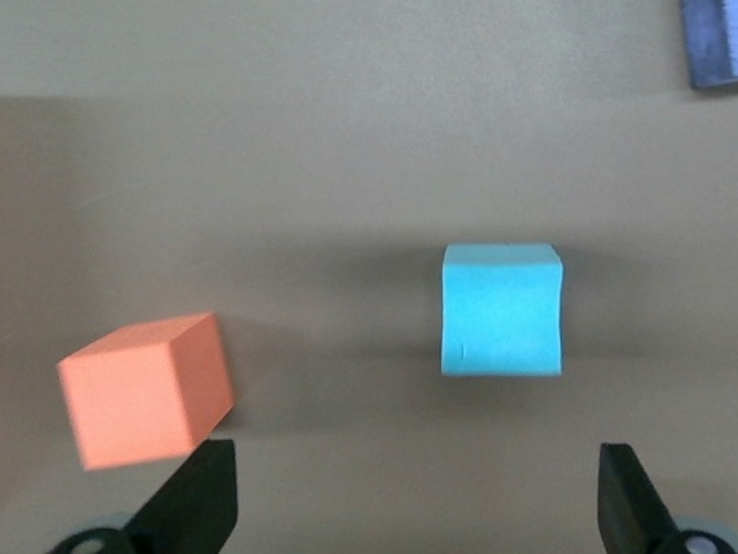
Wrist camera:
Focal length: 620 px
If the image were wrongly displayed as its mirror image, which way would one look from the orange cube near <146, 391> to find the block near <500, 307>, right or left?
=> left
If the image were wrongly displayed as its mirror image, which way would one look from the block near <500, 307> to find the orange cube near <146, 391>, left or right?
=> right
